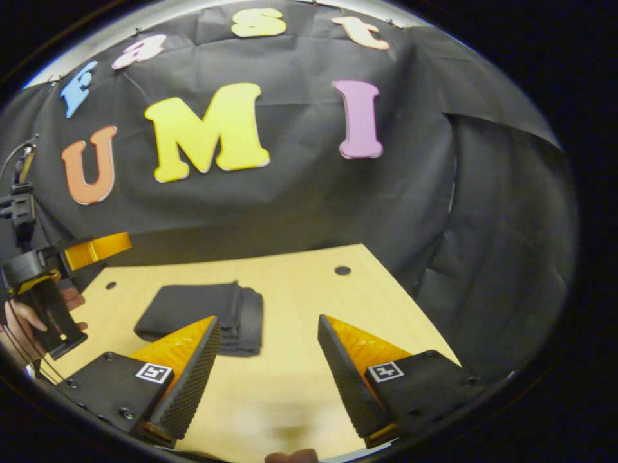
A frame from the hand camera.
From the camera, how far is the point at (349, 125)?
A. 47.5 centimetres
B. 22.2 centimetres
A.

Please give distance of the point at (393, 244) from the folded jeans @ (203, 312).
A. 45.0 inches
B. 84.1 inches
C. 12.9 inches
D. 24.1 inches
D.

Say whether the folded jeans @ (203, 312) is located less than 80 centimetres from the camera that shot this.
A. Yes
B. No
A.

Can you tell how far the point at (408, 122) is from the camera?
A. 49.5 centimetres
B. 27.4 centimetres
A.

